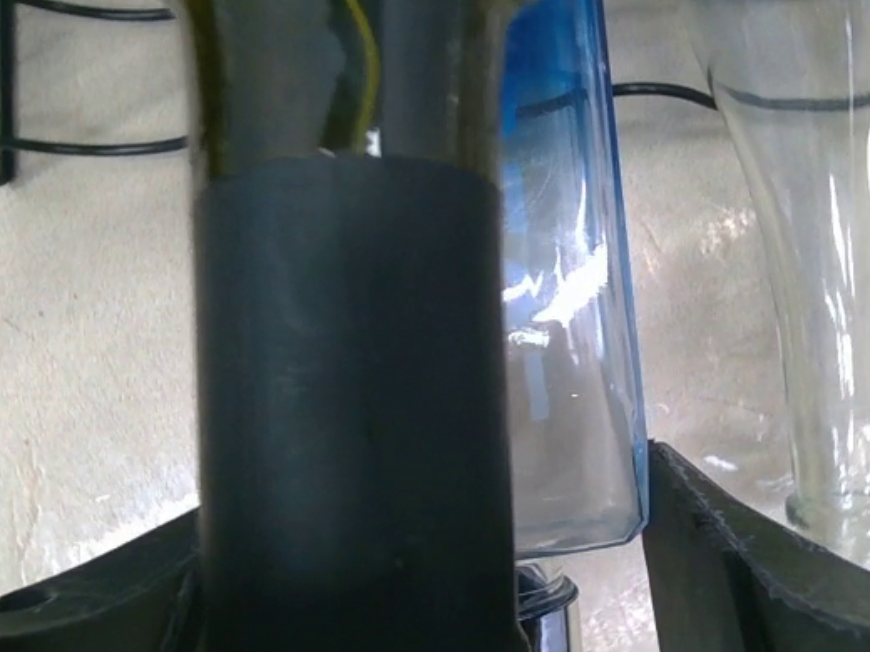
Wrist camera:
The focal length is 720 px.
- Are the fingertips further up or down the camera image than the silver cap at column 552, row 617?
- The fingertips are further up in the camera image.
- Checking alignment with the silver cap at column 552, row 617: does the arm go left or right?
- Right for the silver cap at column 552, row 617.
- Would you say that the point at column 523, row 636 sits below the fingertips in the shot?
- Yes.
